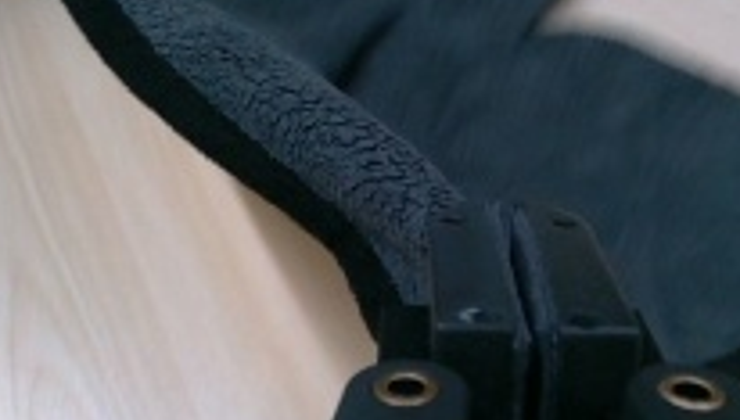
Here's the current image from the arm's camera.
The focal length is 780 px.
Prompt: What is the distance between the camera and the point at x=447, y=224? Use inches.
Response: 3.9 in

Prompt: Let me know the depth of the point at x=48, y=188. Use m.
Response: 0.298 m

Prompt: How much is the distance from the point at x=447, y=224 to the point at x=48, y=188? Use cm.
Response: 23.7 cm

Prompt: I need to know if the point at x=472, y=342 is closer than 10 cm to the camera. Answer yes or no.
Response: Yes

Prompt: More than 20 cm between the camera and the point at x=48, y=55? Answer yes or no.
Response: Yes

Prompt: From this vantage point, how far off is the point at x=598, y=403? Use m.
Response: 0.074 m

